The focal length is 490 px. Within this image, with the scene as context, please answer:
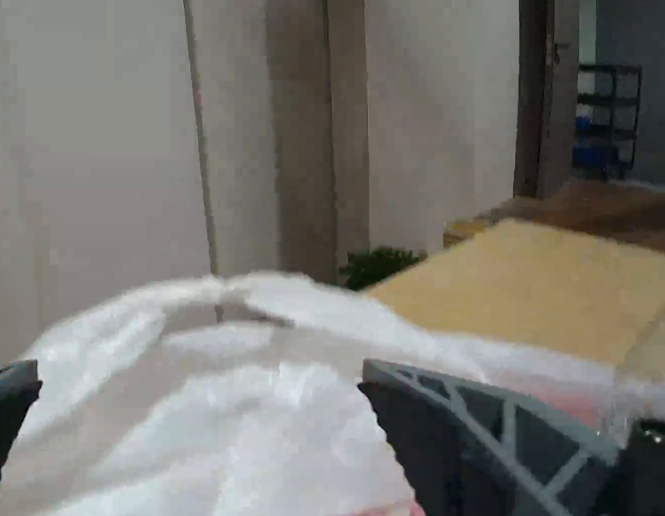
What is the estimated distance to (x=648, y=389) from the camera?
0.14m

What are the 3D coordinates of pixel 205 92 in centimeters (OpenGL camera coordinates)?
(-40.4, 55.7, -156.4)

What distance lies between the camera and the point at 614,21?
4.37 meters

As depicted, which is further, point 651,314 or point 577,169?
point 577,169

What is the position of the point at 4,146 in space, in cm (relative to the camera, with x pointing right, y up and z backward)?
(-84.7, 29.3, -110.8)

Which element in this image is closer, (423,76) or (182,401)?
(182,401)

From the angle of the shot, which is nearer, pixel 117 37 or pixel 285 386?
pixel 285 386

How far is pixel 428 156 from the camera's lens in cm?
228.0

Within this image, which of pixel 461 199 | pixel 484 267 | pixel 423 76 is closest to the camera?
pixel 484 267

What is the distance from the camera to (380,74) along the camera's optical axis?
1.91 meters

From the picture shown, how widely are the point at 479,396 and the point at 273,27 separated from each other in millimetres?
1850

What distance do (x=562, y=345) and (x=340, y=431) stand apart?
23.9 centimetres

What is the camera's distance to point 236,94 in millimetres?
1664

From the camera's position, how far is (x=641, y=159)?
4.57 meters

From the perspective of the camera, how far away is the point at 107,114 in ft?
3.74

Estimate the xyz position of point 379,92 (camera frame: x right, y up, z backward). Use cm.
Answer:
(19.9, 63.8, -192.3)

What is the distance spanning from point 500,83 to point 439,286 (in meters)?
2.99

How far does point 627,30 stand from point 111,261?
16.104 feet

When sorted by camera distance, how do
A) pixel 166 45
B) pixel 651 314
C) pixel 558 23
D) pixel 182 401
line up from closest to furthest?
pixel 182 401 < pixel 651 314 < pixel 166 45 < pixel 558 23

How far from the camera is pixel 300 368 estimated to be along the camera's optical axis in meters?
0.26

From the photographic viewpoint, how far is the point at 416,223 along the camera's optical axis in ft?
7.64

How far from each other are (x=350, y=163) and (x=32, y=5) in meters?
1.35

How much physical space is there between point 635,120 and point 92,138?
4.47 m
